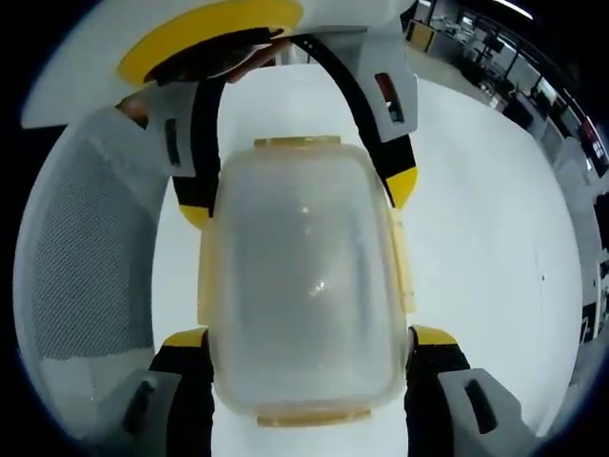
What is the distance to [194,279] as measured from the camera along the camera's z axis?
16.9cm

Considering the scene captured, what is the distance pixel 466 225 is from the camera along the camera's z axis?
19.4 cm

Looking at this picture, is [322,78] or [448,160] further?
[322,78]

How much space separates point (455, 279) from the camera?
6.76 inches

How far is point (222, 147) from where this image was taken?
0.736 feet

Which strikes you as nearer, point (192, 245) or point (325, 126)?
point (192, 245)

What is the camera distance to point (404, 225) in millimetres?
191

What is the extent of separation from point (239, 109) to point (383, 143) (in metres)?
0.267

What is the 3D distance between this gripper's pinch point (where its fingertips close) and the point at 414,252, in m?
0.116

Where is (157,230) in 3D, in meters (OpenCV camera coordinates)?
(-0.173, -0.005, 0.186)

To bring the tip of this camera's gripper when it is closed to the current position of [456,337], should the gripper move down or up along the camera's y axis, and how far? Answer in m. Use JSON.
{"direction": "down", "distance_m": 0.054}

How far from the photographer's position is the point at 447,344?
0.069m

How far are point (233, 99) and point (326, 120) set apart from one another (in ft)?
0.550

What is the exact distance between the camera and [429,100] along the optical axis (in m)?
0.287

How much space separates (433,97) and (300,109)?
1.009 ft

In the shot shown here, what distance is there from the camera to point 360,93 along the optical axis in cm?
6.1

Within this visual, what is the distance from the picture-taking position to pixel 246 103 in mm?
258

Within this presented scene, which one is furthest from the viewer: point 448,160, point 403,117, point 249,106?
point 249,106

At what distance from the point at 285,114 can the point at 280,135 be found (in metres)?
0.047

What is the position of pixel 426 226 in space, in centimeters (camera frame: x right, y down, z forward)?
(12.9, -1.0, 19.2)

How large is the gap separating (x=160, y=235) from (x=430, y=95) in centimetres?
53.8

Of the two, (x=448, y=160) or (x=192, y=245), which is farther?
(x=448, y=160)

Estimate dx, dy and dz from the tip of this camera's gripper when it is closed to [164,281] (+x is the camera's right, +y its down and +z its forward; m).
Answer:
(-0.160, -0.007, 0.039)

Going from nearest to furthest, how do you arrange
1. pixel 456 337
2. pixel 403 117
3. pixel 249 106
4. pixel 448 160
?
pixel 403 117
pixel 456 337
pixel 448 160
pixel 249 106

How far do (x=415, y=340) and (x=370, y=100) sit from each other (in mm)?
110

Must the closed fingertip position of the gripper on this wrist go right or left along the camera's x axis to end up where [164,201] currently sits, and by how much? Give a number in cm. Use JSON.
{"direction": "left", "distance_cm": 18.6}

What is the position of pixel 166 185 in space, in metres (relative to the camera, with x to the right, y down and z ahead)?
(-0.188, -0.067, 0.215)
